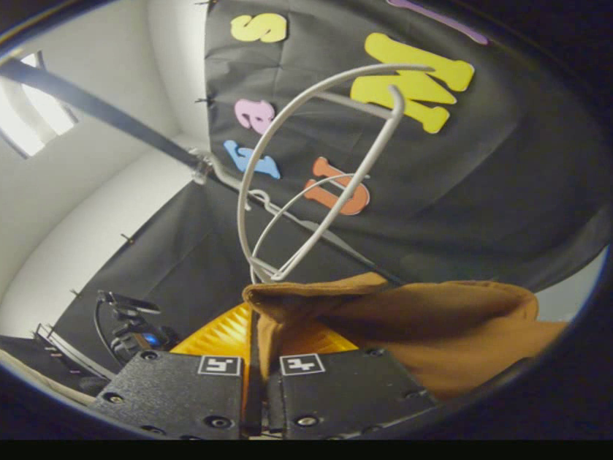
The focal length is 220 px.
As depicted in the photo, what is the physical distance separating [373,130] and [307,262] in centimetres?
76.0

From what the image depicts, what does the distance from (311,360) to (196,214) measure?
1.385m

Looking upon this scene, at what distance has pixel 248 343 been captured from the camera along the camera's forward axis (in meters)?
0.089

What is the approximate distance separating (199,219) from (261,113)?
33.95 inches

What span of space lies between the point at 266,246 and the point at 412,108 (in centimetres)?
96.2

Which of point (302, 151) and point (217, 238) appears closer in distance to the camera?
point (302, 151)

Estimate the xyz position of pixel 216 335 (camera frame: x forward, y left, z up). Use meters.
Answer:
(0.092, 0.042, -0.061)

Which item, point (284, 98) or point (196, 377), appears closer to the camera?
point (196, 377)

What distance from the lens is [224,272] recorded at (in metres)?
1.325

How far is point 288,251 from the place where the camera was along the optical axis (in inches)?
43.68

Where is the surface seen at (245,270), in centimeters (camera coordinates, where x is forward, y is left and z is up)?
(129.7, 36.8, -27.9)

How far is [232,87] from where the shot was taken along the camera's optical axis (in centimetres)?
67.2

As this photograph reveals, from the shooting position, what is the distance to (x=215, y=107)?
0.807 meters

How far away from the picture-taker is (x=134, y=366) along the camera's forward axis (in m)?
0.044

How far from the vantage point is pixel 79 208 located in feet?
3.451

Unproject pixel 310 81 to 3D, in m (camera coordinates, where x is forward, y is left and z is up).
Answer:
(0.538, -0.048, 0.530)

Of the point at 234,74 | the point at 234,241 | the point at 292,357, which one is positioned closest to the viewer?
the point at 292,357

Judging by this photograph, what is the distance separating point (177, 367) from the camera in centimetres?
5.4

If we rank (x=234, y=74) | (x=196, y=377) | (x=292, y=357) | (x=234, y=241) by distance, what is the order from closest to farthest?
(x=196, y=377), (x=292, y=357), (x=234, y=74), (x=234, y=241)

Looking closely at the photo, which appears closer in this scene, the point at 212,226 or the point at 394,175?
the point at 394,175

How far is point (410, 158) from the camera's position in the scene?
600 mm

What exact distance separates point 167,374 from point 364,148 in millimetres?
773

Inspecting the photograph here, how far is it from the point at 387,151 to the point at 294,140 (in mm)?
375
